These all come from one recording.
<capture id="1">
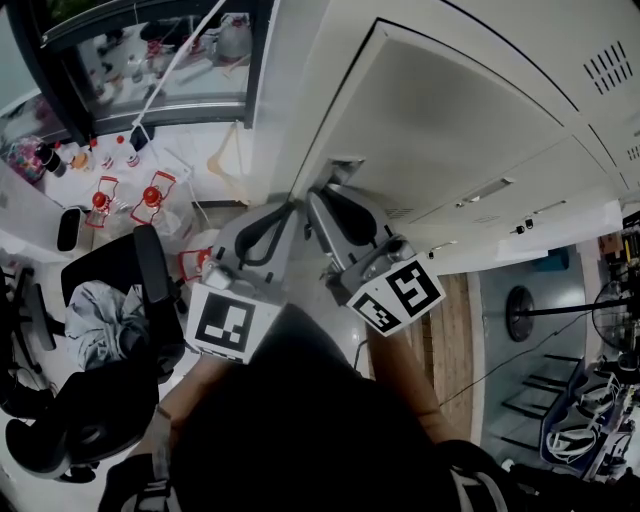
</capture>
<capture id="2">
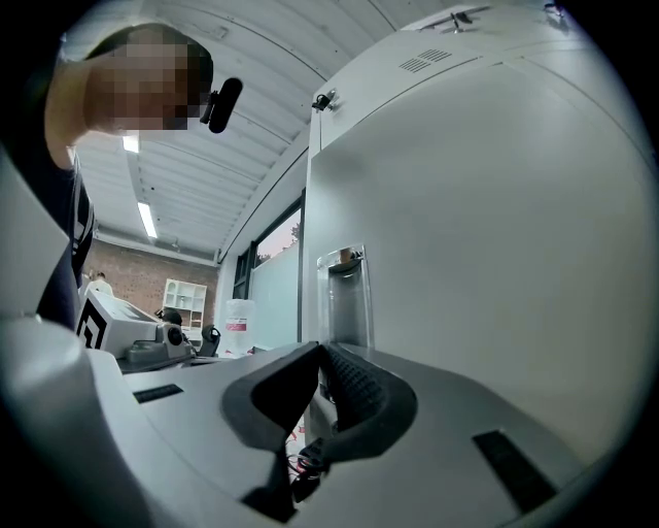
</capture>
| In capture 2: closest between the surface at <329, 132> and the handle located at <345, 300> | The handle located at <345, 300> |
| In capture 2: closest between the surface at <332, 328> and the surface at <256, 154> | The surface at <332, 328> |
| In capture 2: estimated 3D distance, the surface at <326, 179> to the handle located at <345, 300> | 12.3 cm |
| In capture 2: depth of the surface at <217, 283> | 340.2 cm |
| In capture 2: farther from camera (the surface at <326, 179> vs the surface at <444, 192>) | The surface at <326, 179> |
